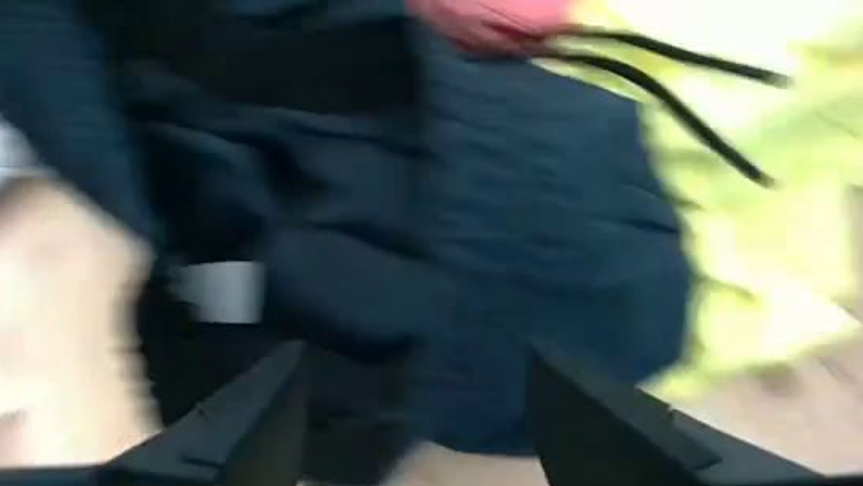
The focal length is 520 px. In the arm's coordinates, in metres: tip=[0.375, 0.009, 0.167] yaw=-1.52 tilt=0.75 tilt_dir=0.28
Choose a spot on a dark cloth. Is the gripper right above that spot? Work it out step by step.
Dark cloth: at (281, 129)
Where the gripper would land: (459, 434)
Error right in the picture ~ -0.087 m
Error up in the picture ~ 0.162 m
Picture right, in the arm's axes = (cos(yaw), sin(yaw)) = (cos(-1.52), sin(-1.52)) = (0.051, -0.999)
Picture up, in the arm's axes = (-sin(yaw), cos(yaw)) = (0.999, 0.051)
Move = error right * picture right + error up * picture up = -0.087 * (0.051, -0.999) + 0.162 * (0.999, 0.051) = (0.157, 0.095) m
New position = tip + move = (0.375, 0.009) + (0.157, 0.095) = (0.532, 0.104) m
Distance to move = sqrt(0.157**2 + 0.095**2) = 0.184 m
Lined up (within 0.02 m)? 0.184 >= 0.02, so no
